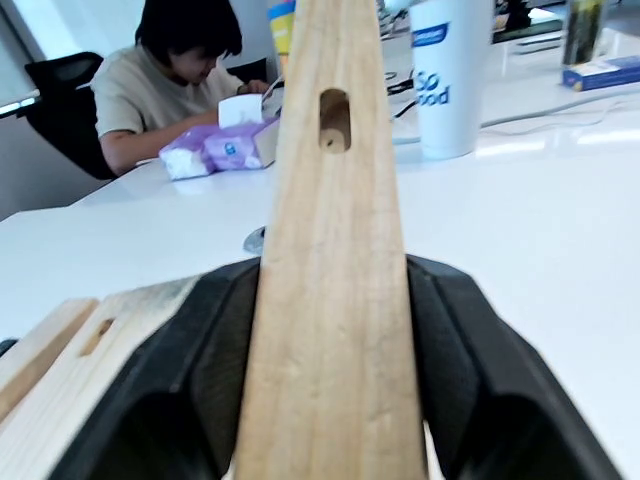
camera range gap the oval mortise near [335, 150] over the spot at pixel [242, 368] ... 3.3 centimetres
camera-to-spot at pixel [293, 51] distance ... 11.5 centimetres
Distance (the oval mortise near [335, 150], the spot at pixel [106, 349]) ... 19.7 centimetres
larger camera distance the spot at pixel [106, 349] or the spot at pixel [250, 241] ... the spot at pixel [250, 241]
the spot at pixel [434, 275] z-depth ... 7.2 centimetres
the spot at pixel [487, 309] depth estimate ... 6.1 centimetres
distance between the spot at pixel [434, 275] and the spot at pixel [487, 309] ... 1.4 centimetres
